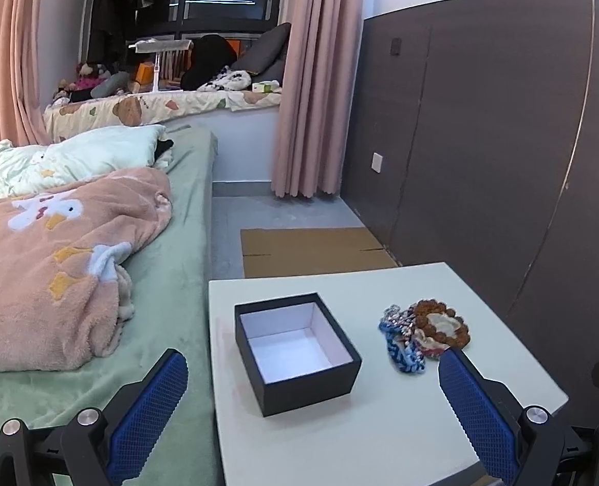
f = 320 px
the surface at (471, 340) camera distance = 40.2 cm
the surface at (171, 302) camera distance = 43.0 cm
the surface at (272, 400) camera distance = 27.6 cm
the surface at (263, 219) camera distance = 171.6 cm
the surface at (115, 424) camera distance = 6.2 cm
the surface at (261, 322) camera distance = 37.3 cm
